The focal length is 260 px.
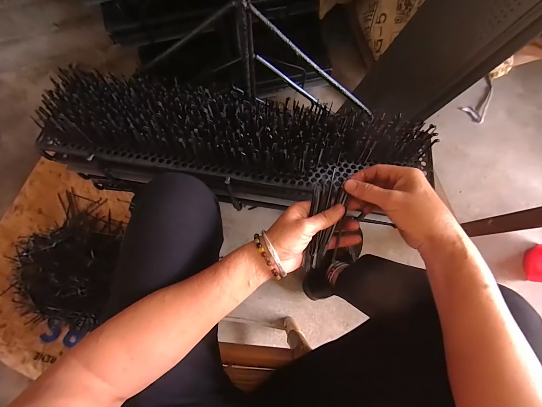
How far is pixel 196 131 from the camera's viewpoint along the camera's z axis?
36.0cm

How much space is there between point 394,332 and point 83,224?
0.845 metres

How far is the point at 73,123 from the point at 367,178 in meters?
0.415

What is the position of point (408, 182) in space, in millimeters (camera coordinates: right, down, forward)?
(155, -24, 290)

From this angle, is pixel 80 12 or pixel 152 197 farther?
pixel 80 12

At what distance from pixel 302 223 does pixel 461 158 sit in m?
0.867

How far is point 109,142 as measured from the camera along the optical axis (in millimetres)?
386

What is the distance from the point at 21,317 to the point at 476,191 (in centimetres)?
139.2

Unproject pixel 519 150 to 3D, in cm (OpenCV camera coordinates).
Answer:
(85.6, -18.1, 88.6)

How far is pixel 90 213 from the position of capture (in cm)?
79.2

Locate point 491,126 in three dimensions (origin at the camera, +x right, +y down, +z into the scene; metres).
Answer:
(0.764, -0.267, 0.892)

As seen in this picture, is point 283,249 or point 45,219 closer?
point 283,249

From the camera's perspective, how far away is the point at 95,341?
0.256 metres

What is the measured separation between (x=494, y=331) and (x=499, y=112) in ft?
3.383

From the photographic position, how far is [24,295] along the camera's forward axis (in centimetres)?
68.0

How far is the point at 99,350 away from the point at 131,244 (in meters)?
0.123

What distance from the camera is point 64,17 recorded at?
2.734 ft

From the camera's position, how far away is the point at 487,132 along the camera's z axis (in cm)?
88.8

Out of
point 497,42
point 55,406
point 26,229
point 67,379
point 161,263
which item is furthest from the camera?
point 26,229

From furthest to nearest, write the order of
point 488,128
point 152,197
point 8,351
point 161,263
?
point 488,128 > point 8,351 > point 152,197 > point 161,263

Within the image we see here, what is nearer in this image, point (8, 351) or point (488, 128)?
point (8, 351)

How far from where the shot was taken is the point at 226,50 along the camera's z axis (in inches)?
14.86

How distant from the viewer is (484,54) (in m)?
0.418
